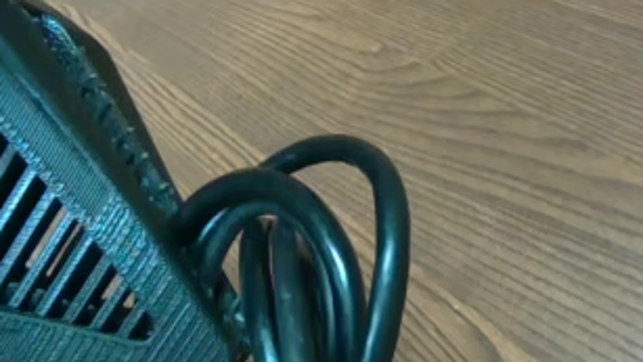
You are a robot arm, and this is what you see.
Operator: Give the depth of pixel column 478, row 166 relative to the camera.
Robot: About 16.1 inches from the camera.
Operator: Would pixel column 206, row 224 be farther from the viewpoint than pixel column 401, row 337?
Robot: no
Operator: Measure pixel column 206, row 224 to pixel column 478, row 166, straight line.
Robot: About 12.1 inches, straight-line.
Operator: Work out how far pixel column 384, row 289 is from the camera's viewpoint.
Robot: 4.1 inches.
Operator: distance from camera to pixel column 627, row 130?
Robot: Its depth is about 15.1 inches.
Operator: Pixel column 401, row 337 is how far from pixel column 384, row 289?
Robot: Estimated: 10.3 inches.
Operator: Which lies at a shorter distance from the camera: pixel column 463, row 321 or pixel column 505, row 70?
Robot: Pixel column 463, row 321 is the nearer one.
